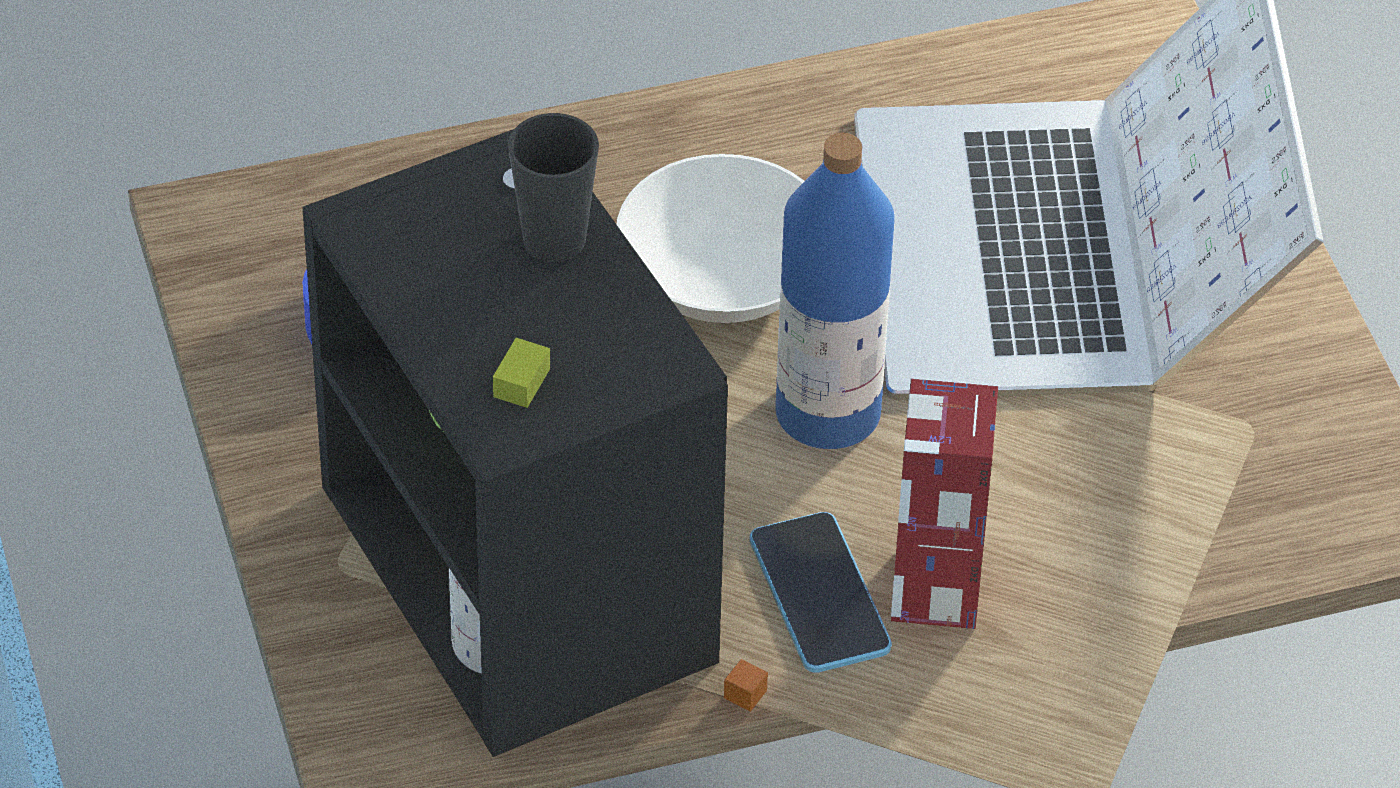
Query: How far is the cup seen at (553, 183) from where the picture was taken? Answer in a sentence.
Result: Relative to the camera, the cup seen at (553, 183) sits at a depth of 11.0 feet.
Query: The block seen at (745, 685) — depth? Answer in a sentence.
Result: From the viewpoint of this photo, the block seen at (745, 685) is 11.6 feet away.
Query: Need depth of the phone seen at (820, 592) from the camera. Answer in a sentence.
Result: From the viewpoint of this photo, the phone seen at (820, 592) is 11.9 feet away.
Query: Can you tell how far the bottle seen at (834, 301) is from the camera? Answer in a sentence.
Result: From where the picture was taken, the bottle seen at (834, 301) is about 11.8 feet away.
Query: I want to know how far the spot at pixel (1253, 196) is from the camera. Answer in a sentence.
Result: The camera sees the spot at pixel (1253, 196) at a depth of 12.3 feet.
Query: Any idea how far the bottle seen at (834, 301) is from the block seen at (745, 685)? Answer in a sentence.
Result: The bottle seen at (834, 301) and the block seen at (745, 685) sit about 1.0 feet from each other.
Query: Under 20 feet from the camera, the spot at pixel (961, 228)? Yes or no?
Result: Yes
